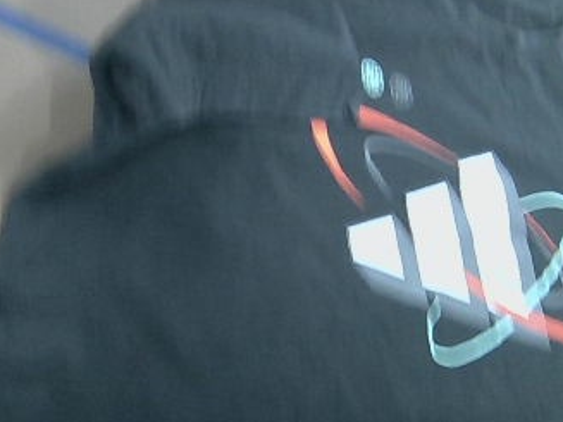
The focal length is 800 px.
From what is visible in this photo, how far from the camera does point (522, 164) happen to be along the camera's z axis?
572 millimetres

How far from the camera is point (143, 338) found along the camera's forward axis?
0.405 meters

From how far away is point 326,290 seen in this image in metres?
0.468

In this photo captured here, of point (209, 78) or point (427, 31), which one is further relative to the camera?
point (427, 31)

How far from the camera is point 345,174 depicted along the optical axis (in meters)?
0.494

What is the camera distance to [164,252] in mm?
422

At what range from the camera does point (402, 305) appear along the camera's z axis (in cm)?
49.3

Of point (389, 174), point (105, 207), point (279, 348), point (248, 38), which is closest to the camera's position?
point (105, 207)

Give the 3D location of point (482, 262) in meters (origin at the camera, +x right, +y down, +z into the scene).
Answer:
(0.131, 0.034, 0.534)

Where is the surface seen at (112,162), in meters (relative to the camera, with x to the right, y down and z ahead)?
(-0.089, -0.025, 0.418)

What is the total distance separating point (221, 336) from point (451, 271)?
17.1 cm

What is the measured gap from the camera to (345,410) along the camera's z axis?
0.455 m

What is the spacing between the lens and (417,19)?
55.1 centimetres

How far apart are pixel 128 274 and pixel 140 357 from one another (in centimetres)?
4.3

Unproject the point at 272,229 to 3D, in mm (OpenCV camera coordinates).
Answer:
(-5, 11, 458)

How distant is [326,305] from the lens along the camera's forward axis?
465 mm

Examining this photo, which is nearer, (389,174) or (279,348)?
(279,348)

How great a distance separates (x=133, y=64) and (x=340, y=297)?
0.177 meters

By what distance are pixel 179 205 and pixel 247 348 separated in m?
0.086

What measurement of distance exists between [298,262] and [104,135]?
132 mm

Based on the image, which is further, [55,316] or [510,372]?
[510,372]

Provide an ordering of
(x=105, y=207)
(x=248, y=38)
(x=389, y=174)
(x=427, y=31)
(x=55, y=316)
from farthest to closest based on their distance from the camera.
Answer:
(x=427, y=31) → (x=389, y=174) → (x=248, y=38) → (x=105, y=207) → (x=55, y=316)

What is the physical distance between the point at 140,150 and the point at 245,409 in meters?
0.150
